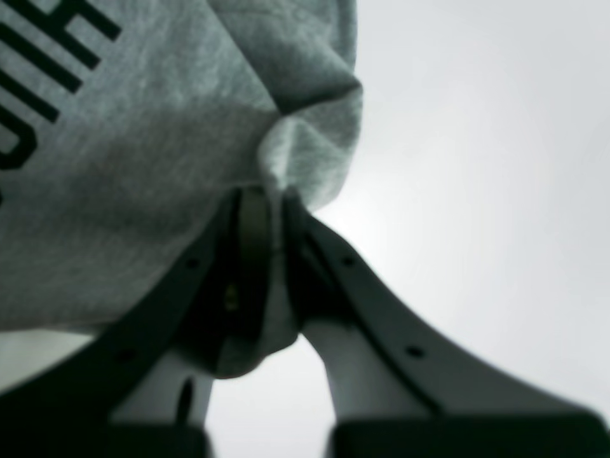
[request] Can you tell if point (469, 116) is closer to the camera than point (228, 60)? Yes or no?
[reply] no
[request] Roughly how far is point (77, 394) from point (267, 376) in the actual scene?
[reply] about 7.1 inches
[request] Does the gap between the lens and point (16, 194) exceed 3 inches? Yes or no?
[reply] yes
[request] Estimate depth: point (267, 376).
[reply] about 8.4 inches
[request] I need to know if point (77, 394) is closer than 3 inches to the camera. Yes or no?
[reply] yes
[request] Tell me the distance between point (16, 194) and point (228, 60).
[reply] about 3.5 inches
